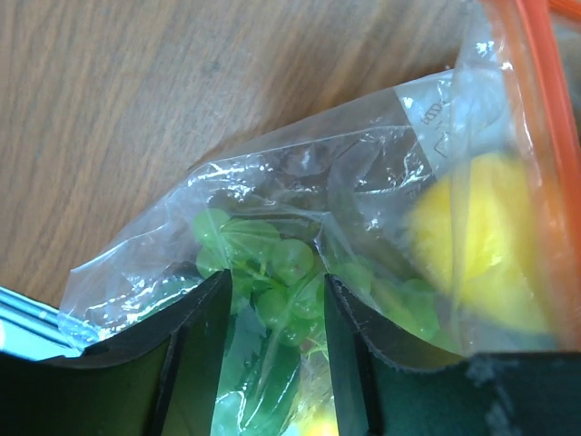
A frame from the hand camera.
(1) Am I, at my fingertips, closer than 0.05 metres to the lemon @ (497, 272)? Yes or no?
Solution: No
